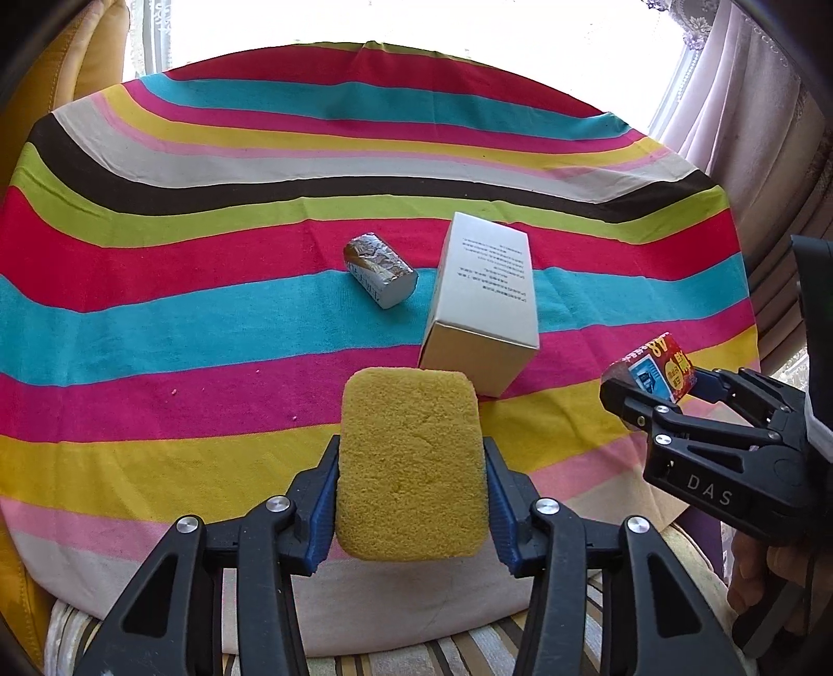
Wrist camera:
Give me the width of the foil roll, please. Measure in metres.
0.029 m.
The yellow sponge and the foil roll: which is further from the camera?
The foil roll.
What's the z-distance of the white box from the camera in metres?
0.147 m.
